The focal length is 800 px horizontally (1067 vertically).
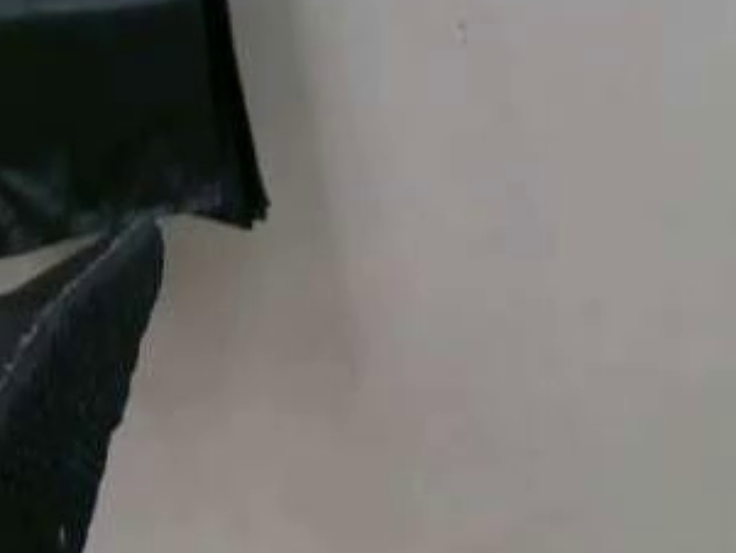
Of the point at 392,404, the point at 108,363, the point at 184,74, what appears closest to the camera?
the point at 108,363

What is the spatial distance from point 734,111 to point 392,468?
0.297 metres

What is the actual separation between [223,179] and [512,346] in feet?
0.710

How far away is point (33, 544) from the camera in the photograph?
8.9cm

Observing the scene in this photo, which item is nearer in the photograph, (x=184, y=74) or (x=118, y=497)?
(x=184, y=74)

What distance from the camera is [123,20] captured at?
0.397m

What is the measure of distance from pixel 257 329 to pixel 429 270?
4.98 inches

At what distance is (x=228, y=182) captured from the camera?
1.423ft

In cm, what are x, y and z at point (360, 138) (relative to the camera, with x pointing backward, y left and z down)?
(-50.5, 0.4, -6.7)

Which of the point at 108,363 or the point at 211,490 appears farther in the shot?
the point at 211,490

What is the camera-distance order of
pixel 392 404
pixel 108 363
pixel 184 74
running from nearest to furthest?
pixel 108 363 < pixel 184 74 < pixel 392 404

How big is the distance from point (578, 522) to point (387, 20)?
0.302m

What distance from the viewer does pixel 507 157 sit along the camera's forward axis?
492 mm

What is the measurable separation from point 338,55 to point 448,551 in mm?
291

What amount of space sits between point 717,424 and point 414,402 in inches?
8.19

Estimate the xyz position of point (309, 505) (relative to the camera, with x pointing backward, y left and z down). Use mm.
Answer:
(-606, 43, 128)

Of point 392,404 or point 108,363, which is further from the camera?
point 392,404

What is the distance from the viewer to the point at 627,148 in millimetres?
477

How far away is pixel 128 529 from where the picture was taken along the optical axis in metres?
0.643

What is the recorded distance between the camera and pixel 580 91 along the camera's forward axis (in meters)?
0.471

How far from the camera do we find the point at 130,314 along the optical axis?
0.111 meters

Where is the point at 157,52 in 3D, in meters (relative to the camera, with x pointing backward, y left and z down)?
(-0.405, 0.106, -0.085)

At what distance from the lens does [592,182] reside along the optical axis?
1.601ft
